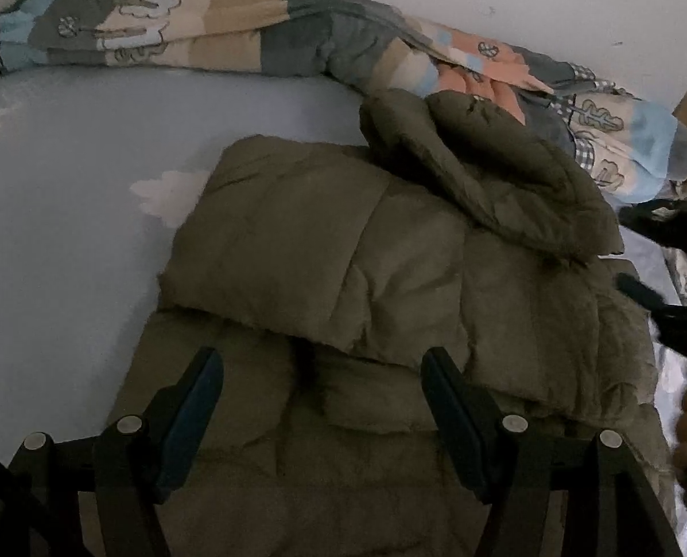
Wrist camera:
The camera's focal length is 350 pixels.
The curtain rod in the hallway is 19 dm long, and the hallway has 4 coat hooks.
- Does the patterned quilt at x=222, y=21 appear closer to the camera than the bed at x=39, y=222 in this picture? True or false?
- false
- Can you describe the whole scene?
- A puffy olive-brown garment lies partly folded on a pale, bluish-grey surface. Behind it is a bunched-up patterned cloth with patches of several colours and leaf-like designs. Dark gripper parts show along the bottom and at the right edge.
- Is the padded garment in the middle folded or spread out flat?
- It is partly folded, with its upper part turned over on top of the rest.
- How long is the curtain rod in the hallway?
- The curtain rod in the hallway is 19 dm long.
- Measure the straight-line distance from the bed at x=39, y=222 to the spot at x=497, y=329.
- 38.2 centimetres
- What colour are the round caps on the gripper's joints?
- Light grey
